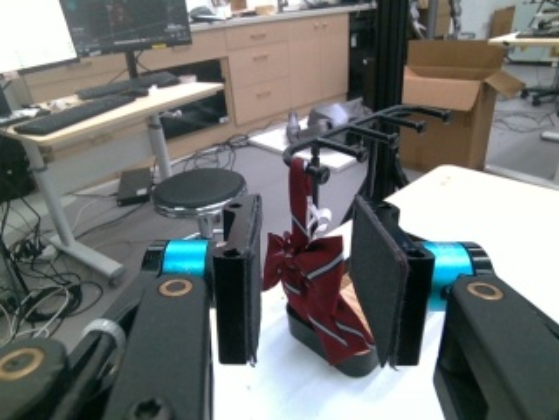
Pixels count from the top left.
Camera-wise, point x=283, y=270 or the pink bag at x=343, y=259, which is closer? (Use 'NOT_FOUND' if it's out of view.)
NOT_FOUND
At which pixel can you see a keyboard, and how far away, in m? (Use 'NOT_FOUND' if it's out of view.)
x=70, y=114, 1.29 meters
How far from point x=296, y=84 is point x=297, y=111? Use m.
0.23
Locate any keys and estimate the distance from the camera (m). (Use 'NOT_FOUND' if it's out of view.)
NOT_FOUND
